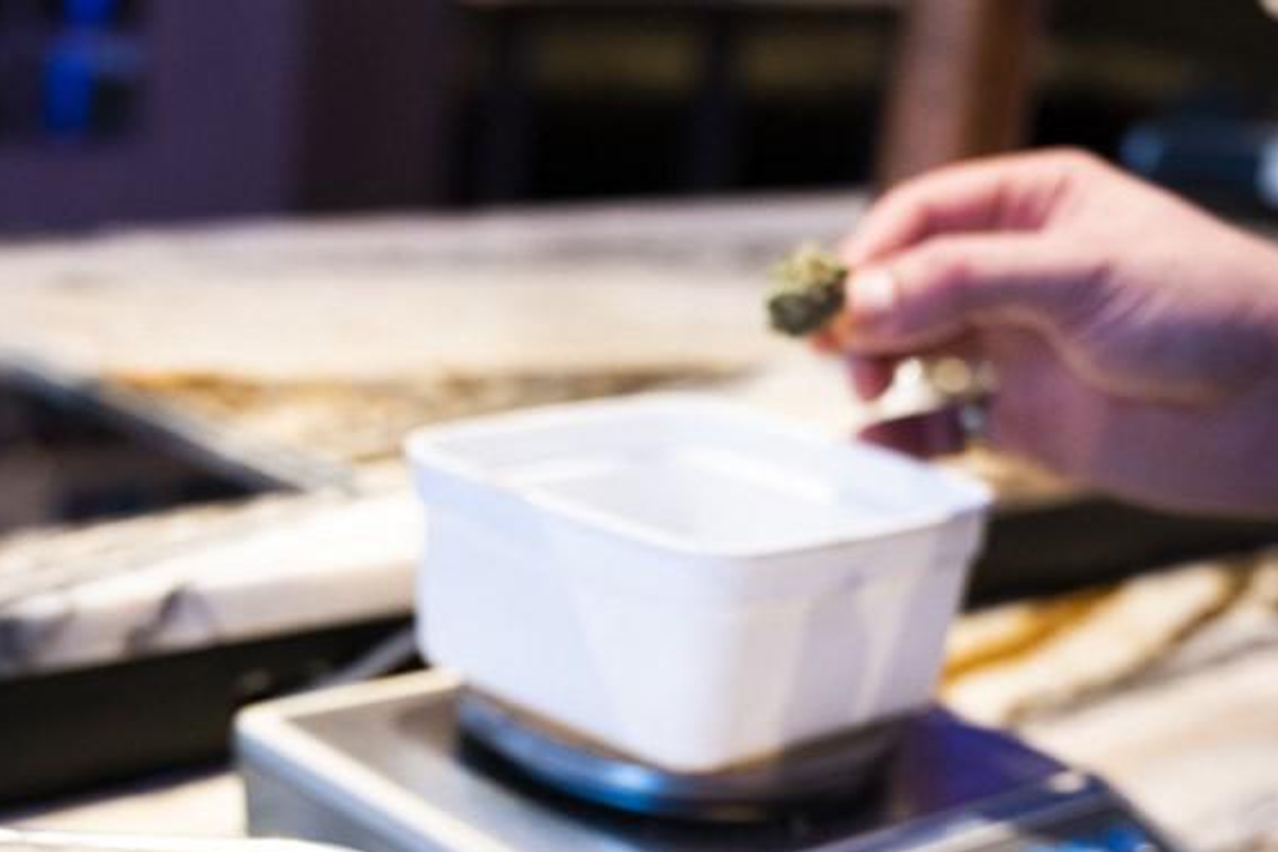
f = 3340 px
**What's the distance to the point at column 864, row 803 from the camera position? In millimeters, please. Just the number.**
806

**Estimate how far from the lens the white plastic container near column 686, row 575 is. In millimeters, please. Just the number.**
727

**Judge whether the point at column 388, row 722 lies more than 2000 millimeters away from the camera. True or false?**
False.

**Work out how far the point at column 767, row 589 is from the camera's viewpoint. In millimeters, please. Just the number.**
734

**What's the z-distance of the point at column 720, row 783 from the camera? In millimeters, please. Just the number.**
778

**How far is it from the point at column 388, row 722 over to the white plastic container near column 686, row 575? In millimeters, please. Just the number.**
127

